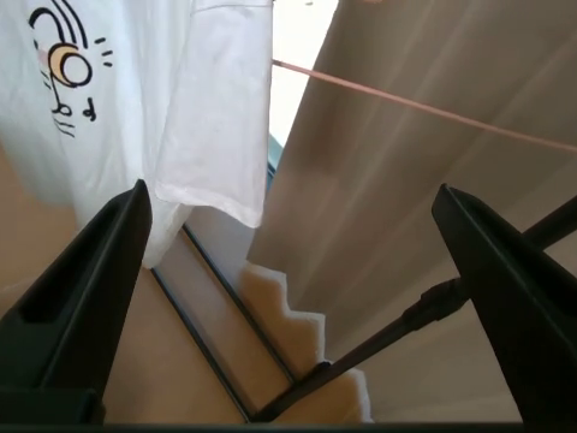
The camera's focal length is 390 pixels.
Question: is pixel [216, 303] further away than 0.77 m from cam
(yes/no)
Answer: Yes.

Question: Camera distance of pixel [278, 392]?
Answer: Roughly 1.084 m.

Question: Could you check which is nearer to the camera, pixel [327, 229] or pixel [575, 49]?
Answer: Pixel [575, 49].

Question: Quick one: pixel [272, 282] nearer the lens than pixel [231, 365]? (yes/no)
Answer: No.

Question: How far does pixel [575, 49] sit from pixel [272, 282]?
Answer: Roughly 0.989 m.

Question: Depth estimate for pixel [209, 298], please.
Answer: Roughly 1.183 m.

